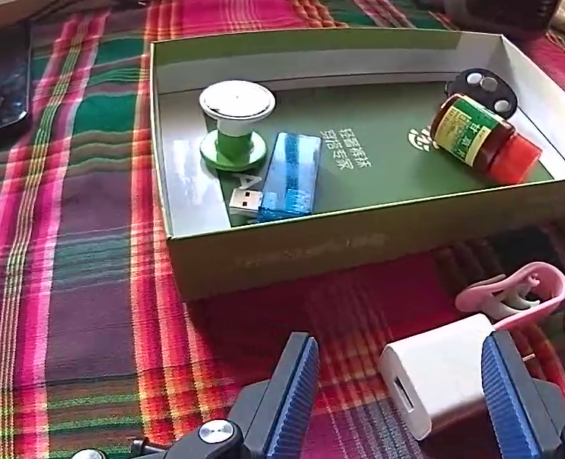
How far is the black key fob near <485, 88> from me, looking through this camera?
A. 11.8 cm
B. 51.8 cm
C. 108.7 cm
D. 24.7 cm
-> D
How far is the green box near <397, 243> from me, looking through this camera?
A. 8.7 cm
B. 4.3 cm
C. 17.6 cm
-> C
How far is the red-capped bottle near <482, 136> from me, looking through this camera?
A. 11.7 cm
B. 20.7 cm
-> B
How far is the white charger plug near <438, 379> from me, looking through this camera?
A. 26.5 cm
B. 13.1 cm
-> B
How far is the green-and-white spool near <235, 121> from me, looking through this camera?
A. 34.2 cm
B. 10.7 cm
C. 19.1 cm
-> C
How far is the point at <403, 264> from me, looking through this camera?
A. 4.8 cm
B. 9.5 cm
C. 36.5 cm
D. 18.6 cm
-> D
